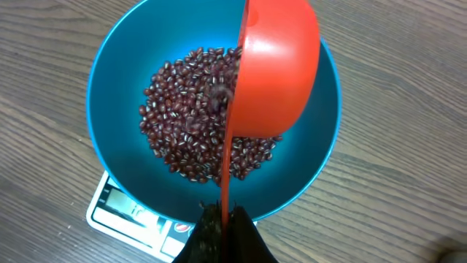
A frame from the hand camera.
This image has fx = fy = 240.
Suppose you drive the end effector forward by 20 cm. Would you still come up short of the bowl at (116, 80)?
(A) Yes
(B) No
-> (B) No
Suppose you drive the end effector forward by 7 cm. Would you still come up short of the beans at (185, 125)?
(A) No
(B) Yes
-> (B) Yes
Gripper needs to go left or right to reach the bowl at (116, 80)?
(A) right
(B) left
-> (B) left
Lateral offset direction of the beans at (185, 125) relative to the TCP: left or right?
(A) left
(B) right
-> (A) left
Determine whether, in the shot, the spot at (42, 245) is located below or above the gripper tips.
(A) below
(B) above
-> (A) below
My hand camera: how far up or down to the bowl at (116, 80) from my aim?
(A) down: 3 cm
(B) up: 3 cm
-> (B) up: 3 cm
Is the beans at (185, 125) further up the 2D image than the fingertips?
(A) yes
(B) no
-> (A) yes
